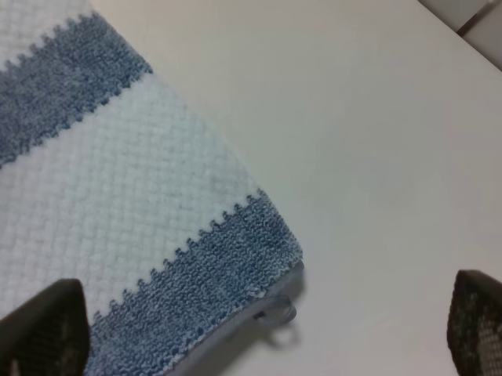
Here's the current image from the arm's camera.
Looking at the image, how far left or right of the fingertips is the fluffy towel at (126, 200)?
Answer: left 6.5 centimetres
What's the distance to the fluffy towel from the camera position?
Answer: approximately 25.8 centimetres
